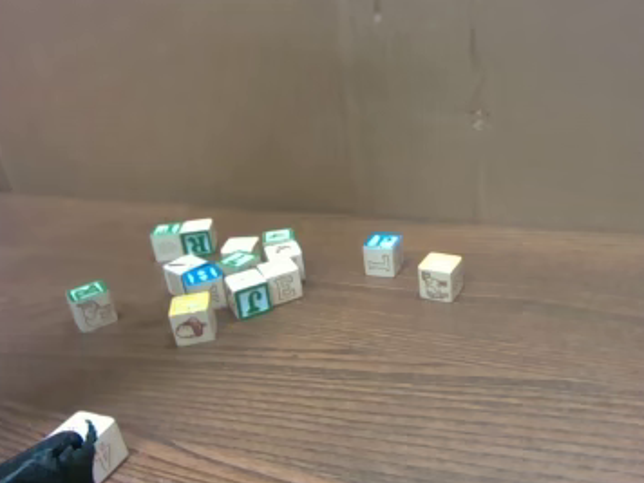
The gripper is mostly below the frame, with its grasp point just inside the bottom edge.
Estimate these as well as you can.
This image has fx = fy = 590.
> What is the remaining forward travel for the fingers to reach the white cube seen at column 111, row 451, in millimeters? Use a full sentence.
Looking down the gripper's axis, the fingertips are behind the white cube seen at column 111, row 451 by 194 mm.
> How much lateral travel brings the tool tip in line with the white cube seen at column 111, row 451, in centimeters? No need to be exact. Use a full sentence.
The arm's lateral step to align the jaws with the white cube seen at column 111, row 451 is 17 cm left.
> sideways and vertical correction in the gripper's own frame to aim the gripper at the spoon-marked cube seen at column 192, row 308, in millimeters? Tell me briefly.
Shift 168 mm left and 162 mm down.
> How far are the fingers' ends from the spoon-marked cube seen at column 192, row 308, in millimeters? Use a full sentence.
The gap between the jaw tips and the spoon-marked cube seen at column 192, row 308 is about 404 mm.
